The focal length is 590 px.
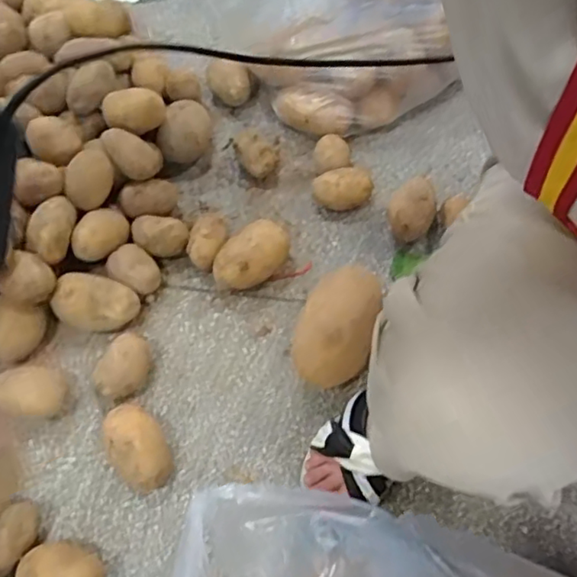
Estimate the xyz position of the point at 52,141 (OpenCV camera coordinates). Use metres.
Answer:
(-0.349, -0.217, 0.877)

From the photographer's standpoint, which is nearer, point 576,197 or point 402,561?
point 576,197

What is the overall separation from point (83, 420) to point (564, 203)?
63.6cm

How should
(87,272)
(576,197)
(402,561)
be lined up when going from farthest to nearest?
1. (87,272)
2. (402,561)
3. (576,197)

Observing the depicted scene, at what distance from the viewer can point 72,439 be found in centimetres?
73.4

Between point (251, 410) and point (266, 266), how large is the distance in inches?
7.34

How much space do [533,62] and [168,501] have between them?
2.057 feet

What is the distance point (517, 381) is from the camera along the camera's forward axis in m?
0.281

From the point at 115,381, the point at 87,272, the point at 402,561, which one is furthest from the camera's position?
the point at 87,272

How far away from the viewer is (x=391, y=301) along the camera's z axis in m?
0.320

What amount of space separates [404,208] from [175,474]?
44.7cm

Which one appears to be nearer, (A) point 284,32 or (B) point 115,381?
(B) point 115,381

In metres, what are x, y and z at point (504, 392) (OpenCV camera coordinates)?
(0.102, 0.049, 0.280)

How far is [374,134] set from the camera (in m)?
0.932

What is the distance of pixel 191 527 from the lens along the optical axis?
1.359 ft

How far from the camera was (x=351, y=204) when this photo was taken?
0.865 m

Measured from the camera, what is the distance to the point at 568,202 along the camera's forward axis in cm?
28.0

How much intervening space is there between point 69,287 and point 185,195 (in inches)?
9.20

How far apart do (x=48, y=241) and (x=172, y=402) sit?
0.264m

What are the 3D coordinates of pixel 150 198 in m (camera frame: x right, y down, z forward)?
(-0.193, -0.126, 0.828)

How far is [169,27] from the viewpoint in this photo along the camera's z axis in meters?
1.041

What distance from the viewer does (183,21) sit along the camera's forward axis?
1.042 metres

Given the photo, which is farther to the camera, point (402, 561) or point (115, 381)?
point (115, 381)
